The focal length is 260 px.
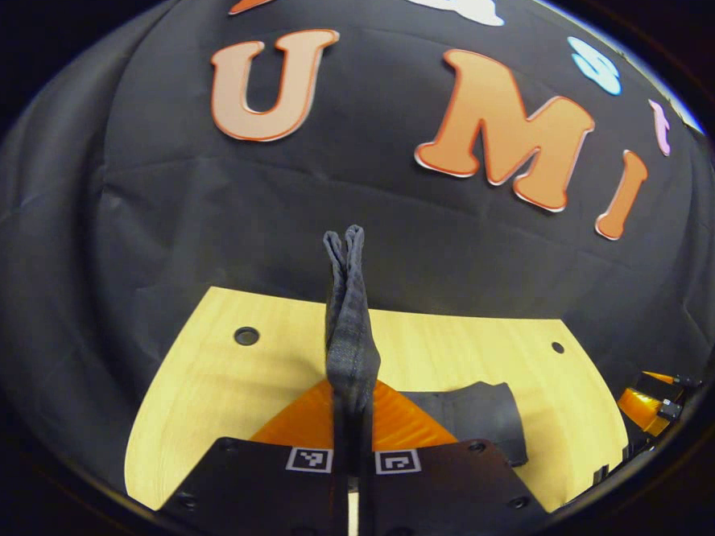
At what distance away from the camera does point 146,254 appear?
0.520 meters

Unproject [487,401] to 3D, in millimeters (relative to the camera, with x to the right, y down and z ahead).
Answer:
(225, 258, 347)

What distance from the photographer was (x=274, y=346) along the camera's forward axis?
48.8cm

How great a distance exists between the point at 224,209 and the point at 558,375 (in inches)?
37.99

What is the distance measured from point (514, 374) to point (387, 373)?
301mm

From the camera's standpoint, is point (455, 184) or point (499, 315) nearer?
point (455, 184)

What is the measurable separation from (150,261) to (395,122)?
0.693 m

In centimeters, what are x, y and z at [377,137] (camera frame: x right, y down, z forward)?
(3.4, -25.0, 38.2)

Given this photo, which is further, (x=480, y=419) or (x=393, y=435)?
(x=480, y=419)

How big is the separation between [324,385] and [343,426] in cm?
4.5

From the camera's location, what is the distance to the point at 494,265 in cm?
52.1

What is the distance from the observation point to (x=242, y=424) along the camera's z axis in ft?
1.026

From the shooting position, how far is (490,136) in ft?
1.151

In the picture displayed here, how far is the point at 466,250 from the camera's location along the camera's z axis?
518 millimetres

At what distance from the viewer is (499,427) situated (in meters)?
0.300

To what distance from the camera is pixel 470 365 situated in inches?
19.55

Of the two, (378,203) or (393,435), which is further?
(378,203)

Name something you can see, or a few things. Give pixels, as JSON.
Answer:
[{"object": "doubled cuffs", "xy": [346, 313]}]
